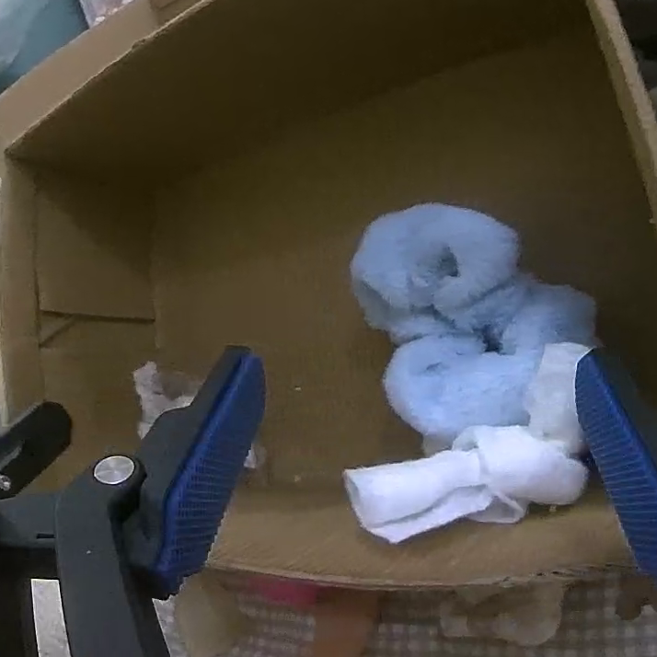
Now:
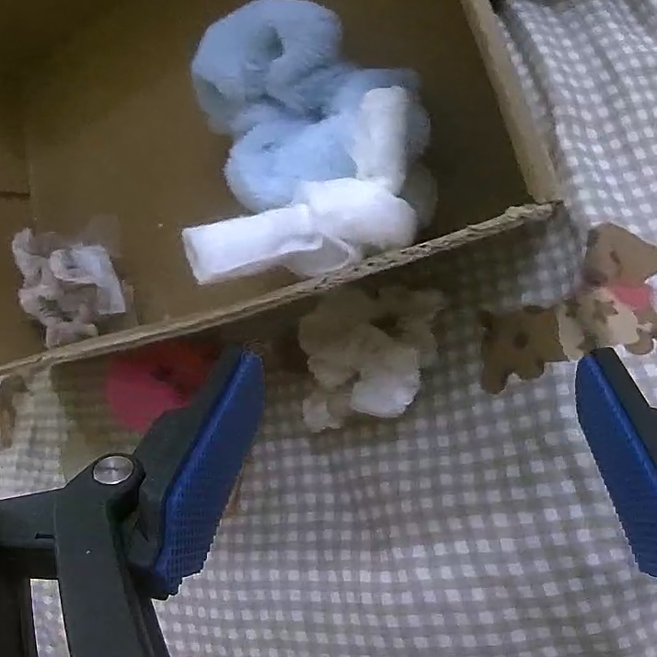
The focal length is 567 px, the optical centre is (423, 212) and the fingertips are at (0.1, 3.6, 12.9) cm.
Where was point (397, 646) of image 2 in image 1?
out of view
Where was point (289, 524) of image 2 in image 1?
out of view
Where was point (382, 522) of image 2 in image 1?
out of view
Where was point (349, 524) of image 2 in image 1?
out of view
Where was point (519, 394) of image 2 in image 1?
[651, 625]
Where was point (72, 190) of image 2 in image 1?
[202, 326]
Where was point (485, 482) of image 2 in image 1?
out of view
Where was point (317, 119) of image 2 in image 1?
[488, 345]
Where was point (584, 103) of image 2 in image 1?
out of view
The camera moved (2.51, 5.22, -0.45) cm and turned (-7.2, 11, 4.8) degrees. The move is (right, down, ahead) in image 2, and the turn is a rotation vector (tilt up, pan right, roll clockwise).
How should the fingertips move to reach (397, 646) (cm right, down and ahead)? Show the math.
In image 1: out of view, so can't triangulate
Depth ≈ 13.4 cm
Right of the camera ≈ -0.8 cm
Down from the camera ≈ 13.1 cm
From the fingertips = (right, down, depth) - fingertips = (-0.8, 13.1, 13.4) - (0.1, 3.6, 12.9) = (-0.9, 9.5, 0.5) cm
Between the fingers? no
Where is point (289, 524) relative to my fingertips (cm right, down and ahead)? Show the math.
In image 1: out of view, so can't triangulate
Depth ≈ 17.5 cm
Right of the camera ≈ -4.7 cm
Down from the camera ≈ 11.0 cm
From the fingertips = (right, down, depth) - fingertips = (-4.7, 11.0, 17.5) - (0.1, 3.6, 12.9) = (-4.8, 7.4, 4.6) cm
Between the fingers? no
